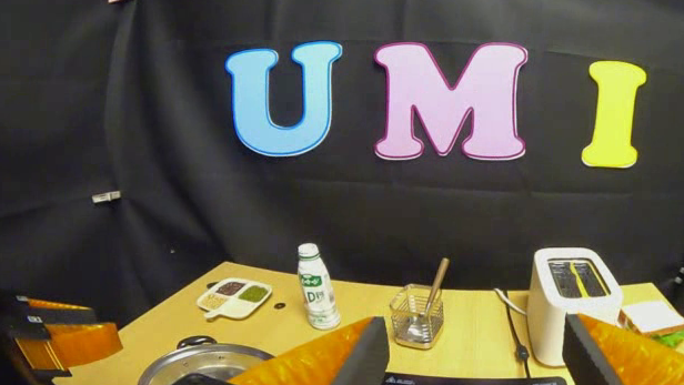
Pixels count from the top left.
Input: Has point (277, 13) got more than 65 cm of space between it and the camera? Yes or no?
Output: yes
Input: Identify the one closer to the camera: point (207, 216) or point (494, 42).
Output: point (494, 42)
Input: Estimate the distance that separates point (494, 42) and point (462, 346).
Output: approx. 79.4 cm
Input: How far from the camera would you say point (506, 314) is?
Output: approx. 65.9 cm
